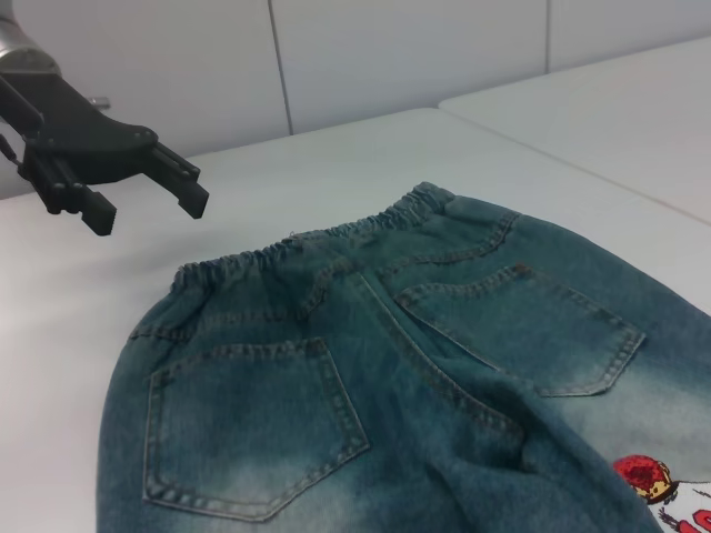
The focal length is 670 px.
Need to know if the spot at pixel (271, 187) is further from the camera than the spot at pixel (471, 124). -> no
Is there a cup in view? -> No, there isn't.
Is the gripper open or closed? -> Open.
What depth does the camera see the waist @ (323, 250) at, in metres? Number only. -> 0.532
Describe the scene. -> A pair of blue denim pants with an elastic waistband lies on a white surface, with two back pockets showing and a colorful printed design near the lower right. A black robotic gripper reaches in from the upper left. Pale panels stand behind the surface.
Work out how far the spot at pixel (587, 150) is from the camera's viewpoint. Measure in metres. Number only. -> 0.726
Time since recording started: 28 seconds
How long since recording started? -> 28 seconds
Work out how far the spot at pixel (198, 70) is from the camera's viewpoint. Measure in metres. Number only. -> 0.819
